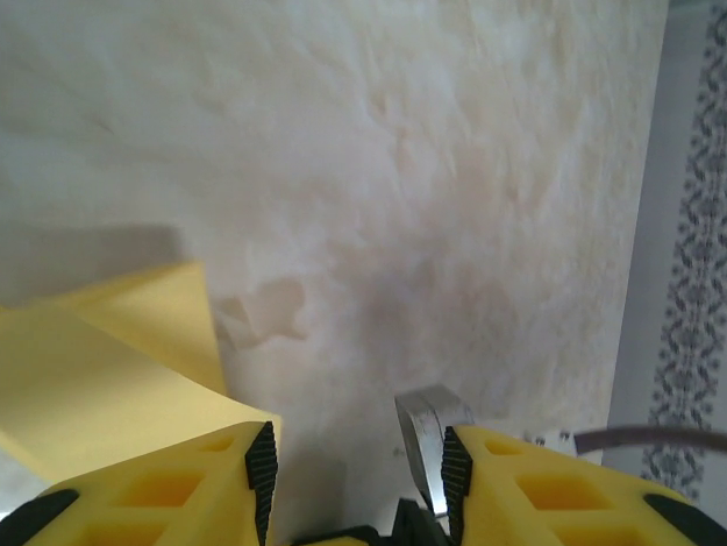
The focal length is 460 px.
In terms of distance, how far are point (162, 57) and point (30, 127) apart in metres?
0.044

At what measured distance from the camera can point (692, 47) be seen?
639 millimetres

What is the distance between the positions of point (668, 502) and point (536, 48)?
0.339 meters

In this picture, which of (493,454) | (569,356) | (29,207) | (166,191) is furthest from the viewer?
(569,356)

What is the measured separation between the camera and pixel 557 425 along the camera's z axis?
0.461m

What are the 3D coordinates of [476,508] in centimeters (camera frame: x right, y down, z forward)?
(1.8, 3.8, 7.3)

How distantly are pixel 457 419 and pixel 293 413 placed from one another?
2.74 inches

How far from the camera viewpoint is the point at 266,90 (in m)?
0.167

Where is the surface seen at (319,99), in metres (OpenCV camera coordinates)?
(-0.018, -0.070, 0.185)

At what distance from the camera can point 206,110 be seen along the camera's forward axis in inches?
5.93

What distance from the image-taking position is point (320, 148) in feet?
0.620

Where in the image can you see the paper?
(97,380)

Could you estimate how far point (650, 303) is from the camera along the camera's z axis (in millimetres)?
645

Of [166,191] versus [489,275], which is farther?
[489,275]

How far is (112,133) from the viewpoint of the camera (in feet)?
0.427

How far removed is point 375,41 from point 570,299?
336 millimetres

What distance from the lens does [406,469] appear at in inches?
10.39

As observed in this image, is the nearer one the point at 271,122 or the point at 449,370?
the point at 271,122
